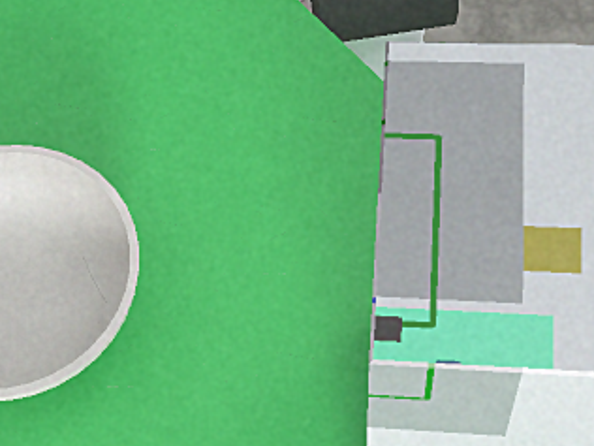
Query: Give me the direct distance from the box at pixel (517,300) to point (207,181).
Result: 0.221 m.
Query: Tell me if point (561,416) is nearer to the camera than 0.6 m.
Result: Yes.
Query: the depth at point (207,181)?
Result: 0.537 m.
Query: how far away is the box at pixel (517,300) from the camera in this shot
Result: 0.334 m.
